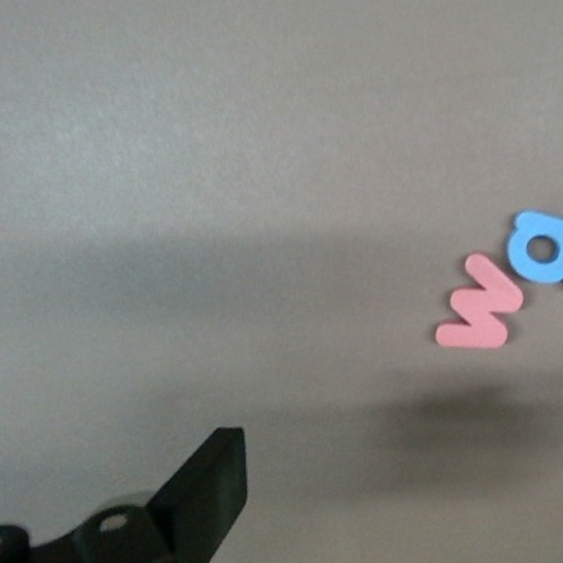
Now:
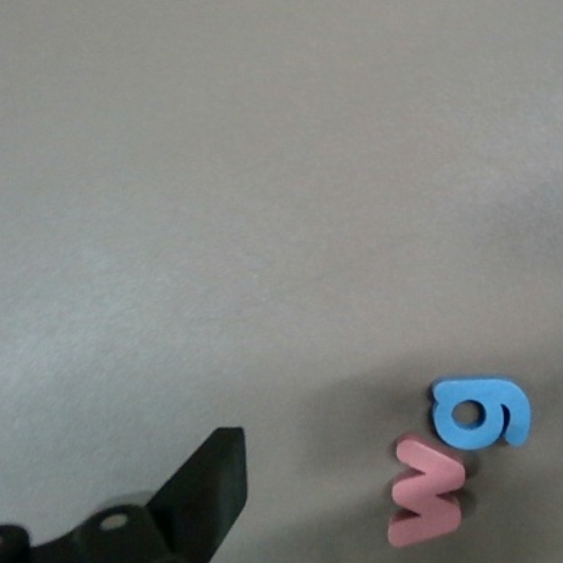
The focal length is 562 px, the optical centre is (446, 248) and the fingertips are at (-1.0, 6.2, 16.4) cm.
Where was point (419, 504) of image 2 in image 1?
[472, 315]
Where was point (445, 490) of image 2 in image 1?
[500, 310]
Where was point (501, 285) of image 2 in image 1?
out of view
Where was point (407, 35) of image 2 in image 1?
out of view
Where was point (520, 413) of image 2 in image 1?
out of view
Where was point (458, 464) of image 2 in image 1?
[518, 291]
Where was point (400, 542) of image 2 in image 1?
[446, 342]
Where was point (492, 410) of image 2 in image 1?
out of view
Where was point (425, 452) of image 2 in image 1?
[491, 271]
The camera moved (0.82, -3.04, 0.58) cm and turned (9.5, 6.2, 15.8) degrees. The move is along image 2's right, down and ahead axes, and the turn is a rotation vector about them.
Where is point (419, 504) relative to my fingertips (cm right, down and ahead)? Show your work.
In image 1: (472, 315)
Lens distortion: small
Without the rotation = (472, 315) rotated by (-9.5, -6.2, -15.8) degrees = (443, 409)
Shift in y = 409 - 504 = -95 px
Pixels from centre = 409 - 248 = 161 px
Depth = (focal length · move down - pixels from centre · move ahead) / shift = (562 · (-3.04) - 161 · 0.58) / (-95) = (-1708.48 - 93.38) / (-95) = -1801.86 / (-95) = 19.0 cm
Right of the camera = (x - centre x) · depth / focal length = (419 - 446) · 19.0 / 562 = -0.9 cm
Down from the camera = (y - centre y) · depth / focal length = (504 - 248) · 19.0 / 562 = 8.7 cm
Offset = (right, down, depth) - fingertips = (-0.9, 8.7, 19.0) - (-1.0, 6.2, 16.4) = (0.1, 2.5, 2.6) cm
Between the fingers? no
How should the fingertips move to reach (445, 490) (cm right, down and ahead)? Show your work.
In image 1: (500, 310)
Lens distortion: small
Without the rotation = (500, 310) rotated by (-9.5, -6.2, -15.8) degrees = (469, 396)
Shift in y = 396 - 490 = -94 px
Pixels from centre = 396 - 248 = 148 px
Depth = (focal length · move down - pixels from centre · move ahead) / shift = (562 · (-3.04) - 148 · 0.58) / (-94) = (-1708.48 - 85.84) / (-94) = -1794.32 / (-94) = 19.1 cm
Right of the camera = (x - centre x) · depth / focal length = (445 - 446) · 19.1 / 562 = 0.0 cm
Down from the camera = (y - centre y) · depth / focal length = (490 - 248) · 19.1 / 562 = 8.2 cm
Offset = (right, down, depth) - fingertips = (0.0, 8.2, 19.1) - (-1.0, 6.2, 16.4) = (1.0, 2.0, 2.7) cm
Between the fingers? no
